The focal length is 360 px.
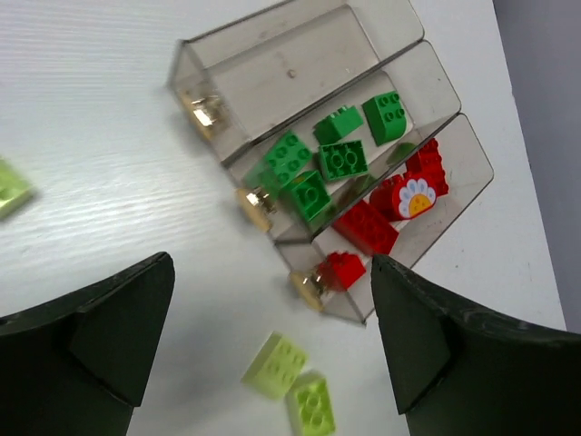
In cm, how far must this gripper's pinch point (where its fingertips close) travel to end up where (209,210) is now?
15.4

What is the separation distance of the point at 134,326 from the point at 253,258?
193 millimetres

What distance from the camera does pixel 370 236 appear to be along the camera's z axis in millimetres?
333

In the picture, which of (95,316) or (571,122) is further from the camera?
(571,122)

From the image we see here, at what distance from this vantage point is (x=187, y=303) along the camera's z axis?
0.906 feet

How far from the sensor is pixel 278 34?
33.3 cm

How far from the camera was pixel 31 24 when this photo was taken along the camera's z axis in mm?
247

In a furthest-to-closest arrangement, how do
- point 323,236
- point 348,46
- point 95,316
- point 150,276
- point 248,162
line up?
point 348,46 > point 323,236 > point 248,162 > point 150,276 > point 95,316

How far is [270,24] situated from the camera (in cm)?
29.2

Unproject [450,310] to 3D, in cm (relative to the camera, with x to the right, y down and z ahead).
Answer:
(4.0, 2.1, 8.5)

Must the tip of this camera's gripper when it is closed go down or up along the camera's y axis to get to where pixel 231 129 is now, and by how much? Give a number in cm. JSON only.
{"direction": "up", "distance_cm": 8.0}

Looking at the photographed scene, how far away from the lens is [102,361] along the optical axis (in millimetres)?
93

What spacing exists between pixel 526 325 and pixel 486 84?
1.636 ft

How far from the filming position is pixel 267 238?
311mm

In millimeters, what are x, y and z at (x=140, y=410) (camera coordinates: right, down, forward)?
(-104, 136, 255)

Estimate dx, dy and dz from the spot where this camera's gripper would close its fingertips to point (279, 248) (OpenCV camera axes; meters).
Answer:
(0.001, 0.007, 0.162)

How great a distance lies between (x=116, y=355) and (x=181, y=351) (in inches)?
7.23

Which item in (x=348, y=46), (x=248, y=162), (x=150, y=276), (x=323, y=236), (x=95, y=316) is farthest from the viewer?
(x=348, y=46)

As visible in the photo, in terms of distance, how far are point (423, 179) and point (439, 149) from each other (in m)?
0.067

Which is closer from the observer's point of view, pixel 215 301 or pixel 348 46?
pixel 215 301

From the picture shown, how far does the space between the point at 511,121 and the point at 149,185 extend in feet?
1.598

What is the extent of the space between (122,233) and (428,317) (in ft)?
0.758

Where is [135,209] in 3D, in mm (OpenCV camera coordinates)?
(-111, -9, 266)

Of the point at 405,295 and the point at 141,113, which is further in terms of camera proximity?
the point at 141,113

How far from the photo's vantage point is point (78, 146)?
0.252 m

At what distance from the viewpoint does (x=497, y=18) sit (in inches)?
21.63

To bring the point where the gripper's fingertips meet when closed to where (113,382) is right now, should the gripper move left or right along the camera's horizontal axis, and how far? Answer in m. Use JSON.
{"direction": "left", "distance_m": 0.042}
